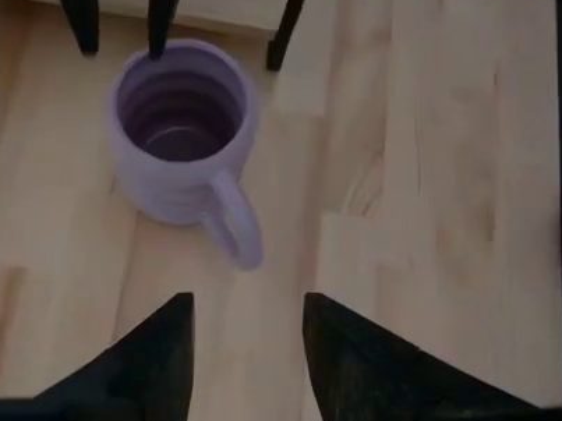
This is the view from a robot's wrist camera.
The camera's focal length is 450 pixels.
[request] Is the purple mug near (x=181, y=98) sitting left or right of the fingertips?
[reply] Left
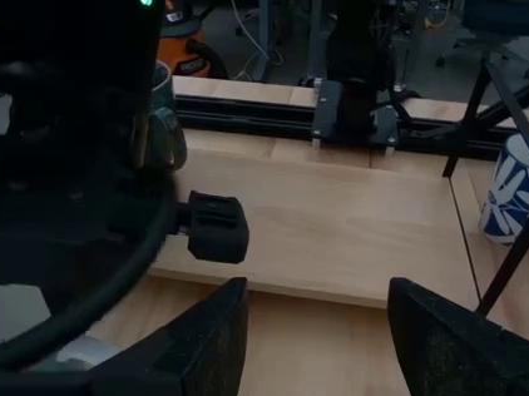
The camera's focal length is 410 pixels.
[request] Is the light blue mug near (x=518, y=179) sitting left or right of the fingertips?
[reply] Right
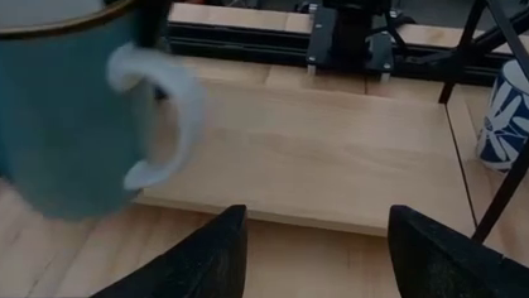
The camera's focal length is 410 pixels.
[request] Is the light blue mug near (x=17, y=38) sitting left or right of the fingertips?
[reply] Left
